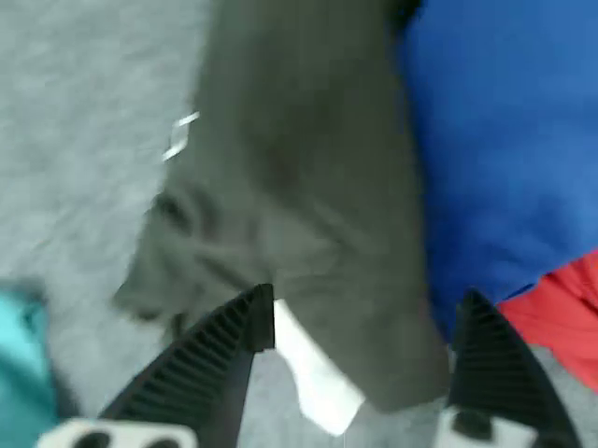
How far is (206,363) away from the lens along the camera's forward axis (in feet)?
0.312

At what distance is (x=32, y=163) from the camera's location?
0.211 m

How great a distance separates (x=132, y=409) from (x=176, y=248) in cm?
13.0

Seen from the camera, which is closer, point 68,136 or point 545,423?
point 545,423

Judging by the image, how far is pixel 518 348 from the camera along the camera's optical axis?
93 millimetres

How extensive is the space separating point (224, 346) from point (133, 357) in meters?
0.158

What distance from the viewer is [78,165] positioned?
8.32 inches

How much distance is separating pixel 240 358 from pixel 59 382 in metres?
0.189

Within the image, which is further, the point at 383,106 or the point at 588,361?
the point at 588,361

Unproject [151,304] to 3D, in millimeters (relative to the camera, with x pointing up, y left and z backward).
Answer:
(-42, 78, -224)

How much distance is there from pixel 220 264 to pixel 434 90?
12.1cm

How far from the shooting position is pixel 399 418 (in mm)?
236

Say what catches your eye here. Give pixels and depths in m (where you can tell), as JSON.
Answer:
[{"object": "teal shirt", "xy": [19, 373], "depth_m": 0.225}, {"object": "blue shirt", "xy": [505, 140]}, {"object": "red shirt", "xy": [561, 308], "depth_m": 0.197}, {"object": "olive shirt", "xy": [308, 205]}]

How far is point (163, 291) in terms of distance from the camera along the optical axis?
22.1 centimetres

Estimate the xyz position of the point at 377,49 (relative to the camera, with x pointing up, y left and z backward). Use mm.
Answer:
(68, -30, -164)

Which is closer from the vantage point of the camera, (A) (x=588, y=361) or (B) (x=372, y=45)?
(B) (x=372, y=45)

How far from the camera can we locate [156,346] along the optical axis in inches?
9.10

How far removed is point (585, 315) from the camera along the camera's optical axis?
195 mm
